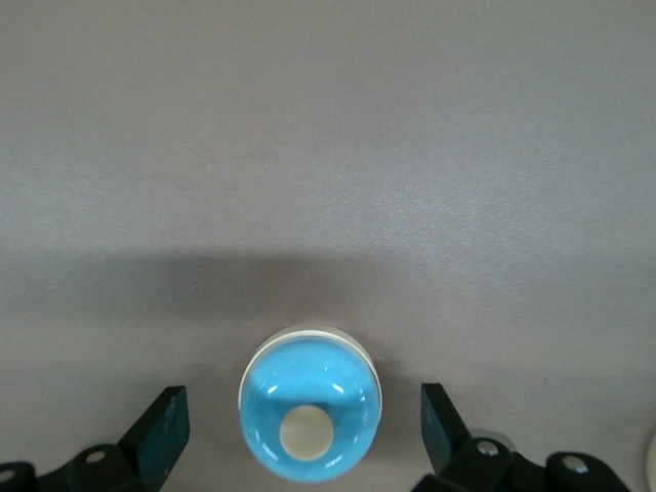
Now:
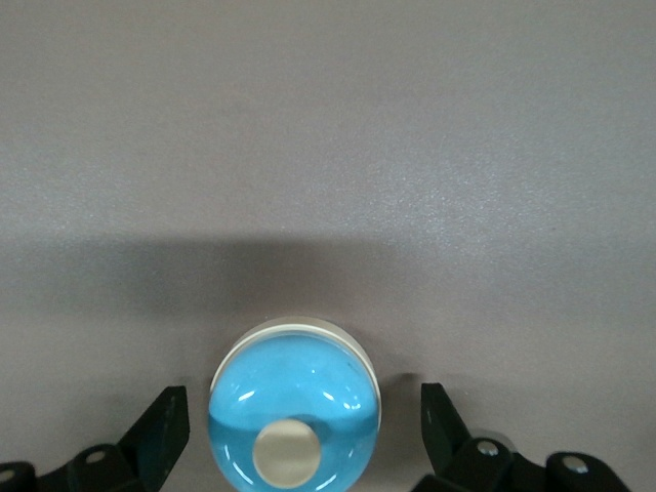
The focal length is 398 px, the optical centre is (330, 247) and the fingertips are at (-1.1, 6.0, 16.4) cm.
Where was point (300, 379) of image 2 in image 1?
[315, 375]
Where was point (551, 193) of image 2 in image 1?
[523, 221]
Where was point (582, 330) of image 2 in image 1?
[550, 336]
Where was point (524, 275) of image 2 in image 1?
[501, 290]
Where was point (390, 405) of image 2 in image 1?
[389, 398]
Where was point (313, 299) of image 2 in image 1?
[324, 310]
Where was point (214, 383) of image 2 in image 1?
[244, 379]
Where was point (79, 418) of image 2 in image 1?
[101, 405]
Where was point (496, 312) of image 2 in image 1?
[478, 321]
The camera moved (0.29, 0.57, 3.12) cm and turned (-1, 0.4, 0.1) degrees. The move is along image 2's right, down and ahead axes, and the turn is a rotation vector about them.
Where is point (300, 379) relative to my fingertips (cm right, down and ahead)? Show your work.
Same point in image 1: (315, 375)
Lens distortion: small
Without the rotation = (315, 375) rotated by (1, -0.4, -0.1) degrees = (313, 367)
Parallax in x = 313 - 300 = 13 px
Pixels from centre = 313 - 330 = -17 px
Depth = (focal length · move right - pixels from centre · move ahead) / parallax = (398 · 0.29 - (-17) · 3.12) / 13 = (115.42 - (-53.04)) / 13 = 168.46 / 13 = 13.0 cm
Right of the camera = (x - centre x) · depth / focal length = (300 - 330) · 13.0 / 398 = -1.0 cm
Down from the camera = (y - centre y) · depth / focal length = (379 - 247) · 13.0 / 398 = 4.3 cm
From the fingertips = (right, down, depth) - fingertips = (-1.0, 4.3, 13.0) - (-1.1, 6.0, 16.4) = (0.1, -1.7, -3.4) cm
Between the fingers? no
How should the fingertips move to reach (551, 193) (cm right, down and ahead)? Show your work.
Same point in image 1: (523, 221)
Lens distortion: small
Without the rotation = (523, 221) rotated by (1, -0.4, -0.1) degrees = (520, 214)
Parallax in x = 520 - 551 = -31 px
Pixels from centre = 520 - 330 = 190 px
Depth = (focal length · move right - pixels from centre · move ahead) / parallax = (398 · 0.29 - 190 · 3.12) / (-31) = (115.42 - 592.8) / (-31) = -477.38 / (-31) = 15.4 cm
Right of the camera = (x - centre x) · depth / focal length = (551 - 330) · 15.4 / 398 = 8.6 cm
Down from the camera = (y - centre y) · depth / focal length = (193 - 247) · 15.4 / 398 = -2.1 cm
From the fingertips = (right, down, depth) - fingertips = (8.6, -2.1, 15.4) - (-1.1, 6.0, 16.4) = (9.7, -8.1, -1.0) cm
Between the fingers? no
